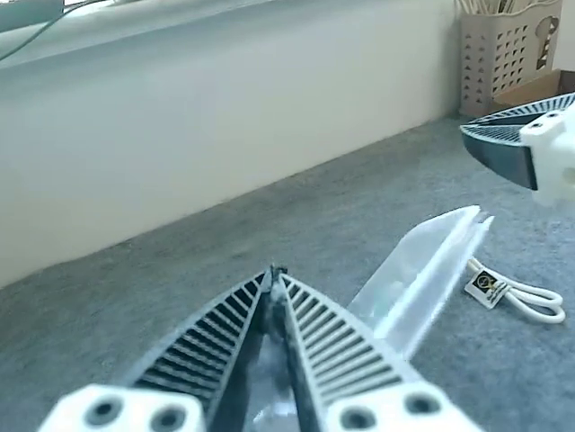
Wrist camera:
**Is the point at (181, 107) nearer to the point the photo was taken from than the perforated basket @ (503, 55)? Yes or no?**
Yes.

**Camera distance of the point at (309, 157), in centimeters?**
Approx. 63.5 centimeters.

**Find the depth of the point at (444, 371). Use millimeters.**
Approx. 311 millimeters.

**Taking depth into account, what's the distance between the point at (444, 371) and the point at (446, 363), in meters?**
Approx. 0.008 meters.

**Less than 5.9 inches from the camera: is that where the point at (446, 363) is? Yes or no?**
No.

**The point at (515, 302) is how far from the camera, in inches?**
Approx. 14.1 inches.

